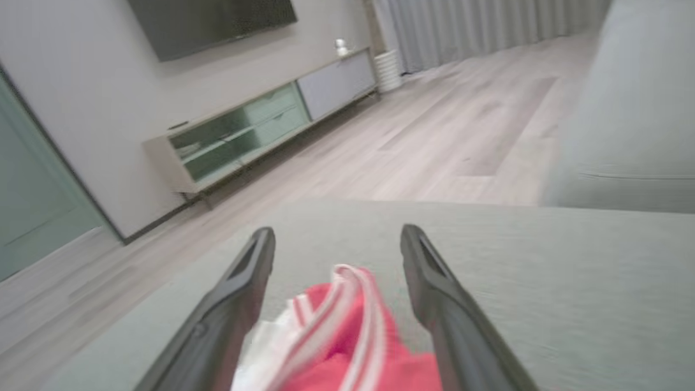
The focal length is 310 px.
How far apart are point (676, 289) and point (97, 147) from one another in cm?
228.9

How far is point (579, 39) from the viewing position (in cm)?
248.0

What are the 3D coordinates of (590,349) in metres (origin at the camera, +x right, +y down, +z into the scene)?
(0.132, 0.083, 0.167)

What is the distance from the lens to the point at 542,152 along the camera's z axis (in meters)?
1.16

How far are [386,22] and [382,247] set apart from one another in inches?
148.98

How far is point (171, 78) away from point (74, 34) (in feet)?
1.71

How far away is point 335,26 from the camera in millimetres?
3058

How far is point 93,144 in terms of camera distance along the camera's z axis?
1.73 m

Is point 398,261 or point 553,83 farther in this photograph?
point 553,83

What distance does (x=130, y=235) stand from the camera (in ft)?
6.13

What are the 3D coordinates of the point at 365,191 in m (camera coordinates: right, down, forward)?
(0.075, -0.018, 1.374)

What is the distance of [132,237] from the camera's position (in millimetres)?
1880

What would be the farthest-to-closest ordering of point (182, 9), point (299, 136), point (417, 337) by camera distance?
point (299, 136) > point (182, 9) > point (417, 337)

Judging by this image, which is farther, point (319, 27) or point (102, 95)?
point (319, 27)

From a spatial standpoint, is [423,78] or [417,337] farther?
[423,78]

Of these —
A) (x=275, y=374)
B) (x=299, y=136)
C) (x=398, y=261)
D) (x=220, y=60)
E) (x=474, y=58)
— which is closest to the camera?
(x=275, y=374)

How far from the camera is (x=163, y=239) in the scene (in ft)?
5.68

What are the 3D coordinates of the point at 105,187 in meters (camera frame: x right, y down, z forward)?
(-1.425, -0.050, 1.775)

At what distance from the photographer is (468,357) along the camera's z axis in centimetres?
6.4

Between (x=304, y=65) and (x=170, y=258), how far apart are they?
2002 millimetres

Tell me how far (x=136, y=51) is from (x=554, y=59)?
2.73 m

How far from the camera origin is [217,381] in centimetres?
6.0

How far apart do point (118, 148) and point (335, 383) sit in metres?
2.18
